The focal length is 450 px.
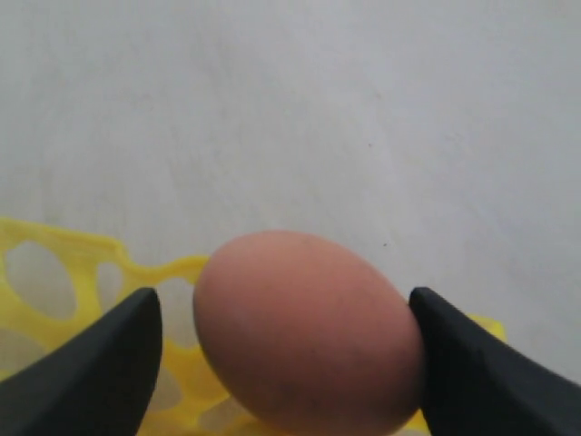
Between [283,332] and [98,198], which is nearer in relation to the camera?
[283,332]

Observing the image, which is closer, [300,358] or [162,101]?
[300,358]

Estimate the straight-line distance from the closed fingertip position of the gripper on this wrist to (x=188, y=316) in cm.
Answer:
6.2

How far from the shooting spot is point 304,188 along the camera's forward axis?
20.6 cm

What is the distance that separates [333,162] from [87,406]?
15.7 centimetres

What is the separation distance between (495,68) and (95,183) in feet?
0.720

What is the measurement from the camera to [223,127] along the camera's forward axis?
0.762ft

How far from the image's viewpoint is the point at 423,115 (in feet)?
0.759

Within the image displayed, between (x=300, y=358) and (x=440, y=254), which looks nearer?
(x=300, y=358)

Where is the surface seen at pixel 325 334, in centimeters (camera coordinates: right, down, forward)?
(0.8, 2.8, 9.3)

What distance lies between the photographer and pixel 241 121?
0.235m

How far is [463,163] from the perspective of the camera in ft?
0.691

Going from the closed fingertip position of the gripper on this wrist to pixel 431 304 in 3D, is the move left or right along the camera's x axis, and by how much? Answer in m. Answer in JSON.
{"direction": "right", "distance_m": 0.034}

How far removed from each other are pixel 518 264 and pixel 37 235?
0.658 feet

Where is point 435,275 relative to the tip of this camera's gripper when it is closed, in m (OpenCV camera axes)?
(0.058, -0.002, 0.056)

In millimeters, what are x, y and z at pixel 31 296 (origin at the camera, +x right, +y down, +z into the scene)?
(-101, 38, 177)

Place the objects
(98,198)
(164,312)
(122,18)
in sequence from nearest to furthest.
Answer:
(164,312) < (98,198) < (122,18)

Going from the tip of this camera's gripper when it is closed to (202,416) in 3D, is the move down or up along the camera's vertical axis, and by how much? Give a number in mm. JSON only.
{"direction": "down", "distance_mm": 38}

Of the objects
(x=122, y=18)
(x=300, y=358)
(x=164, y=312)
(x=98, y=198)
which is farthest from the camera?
(x=122, y=18)

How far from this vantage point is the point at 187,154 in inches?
8.74

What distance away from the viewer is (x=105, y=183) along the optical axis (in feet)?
0.701

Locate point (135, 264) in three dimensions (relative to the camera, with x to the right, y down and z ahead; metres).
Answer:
(-0.063, 0.026, 0.185)

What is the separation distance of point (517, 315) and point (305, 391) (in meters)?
0.110

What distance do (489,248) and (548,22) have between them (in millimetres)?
174

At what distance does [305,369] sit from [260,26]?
0.799ft

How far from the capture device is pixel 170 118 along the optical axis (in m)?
0.239

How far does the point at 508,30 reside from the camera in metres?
0.271
